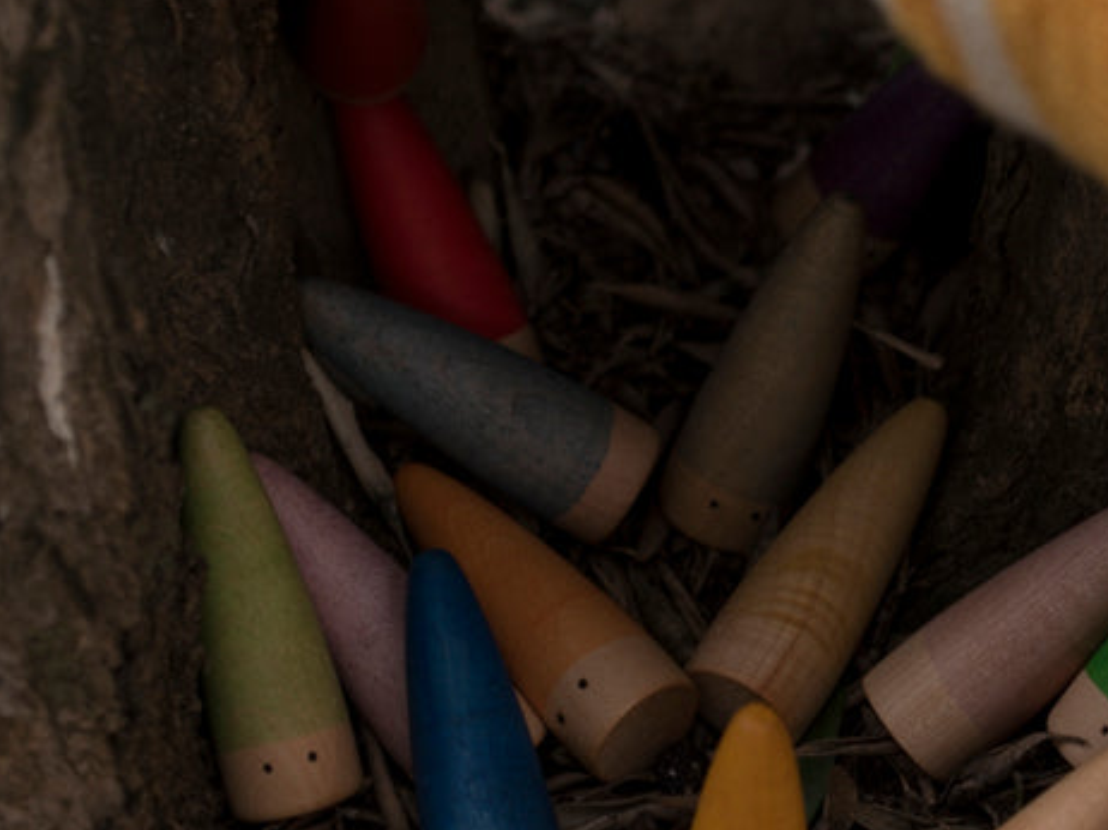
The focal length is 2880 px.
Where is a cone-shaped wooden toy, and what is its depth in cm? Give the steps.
Location: (260, 641)
Edges: (205, 411), (303, 809)
Apparent size = √((303 - 205)² + (809 - 411)²) = 410 px
Real size ≈ 7.1 cm
Depth = focal length · real size / apparent size = 2880 · 7.1 / 410 = 49.9 cm
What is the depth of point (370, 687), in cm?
52.8
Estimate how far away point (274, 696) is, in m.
0.498
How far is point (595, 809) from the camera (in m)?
0.540
